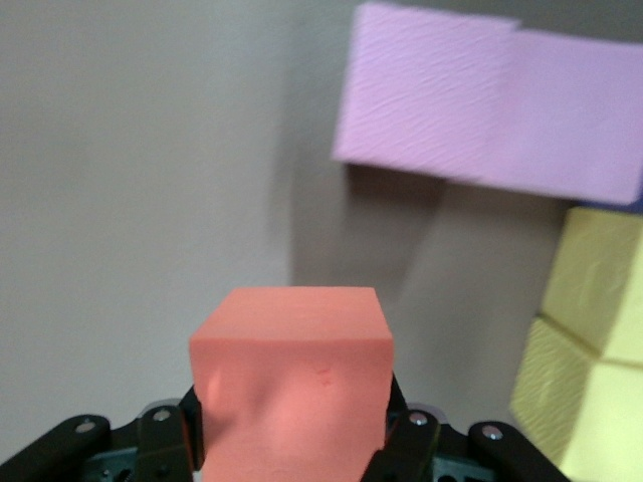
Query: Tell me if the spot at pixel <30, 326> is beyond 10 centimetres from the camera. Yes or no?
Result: yes
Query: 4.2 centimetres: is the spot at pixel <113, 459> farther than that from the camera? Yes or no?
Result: yes
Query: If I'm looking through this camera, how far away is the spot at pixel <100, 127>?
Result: 22.4 centimetres
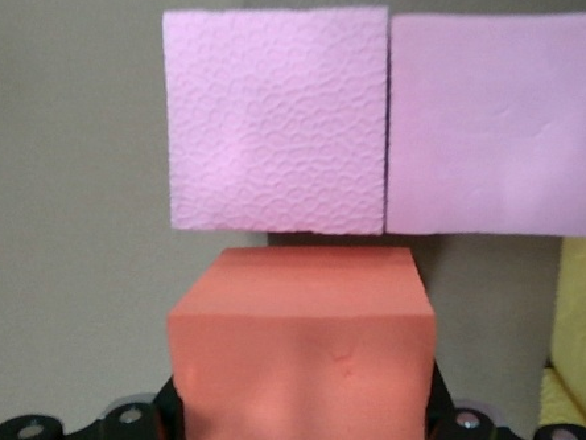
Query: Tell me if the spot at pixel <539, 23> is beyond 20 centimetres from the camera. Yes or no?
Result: no
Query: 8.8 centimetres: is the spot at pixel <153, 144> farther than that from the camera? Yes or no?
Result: yes
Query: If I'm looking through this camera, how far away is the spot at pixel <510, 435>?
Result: 11.5 centimetres
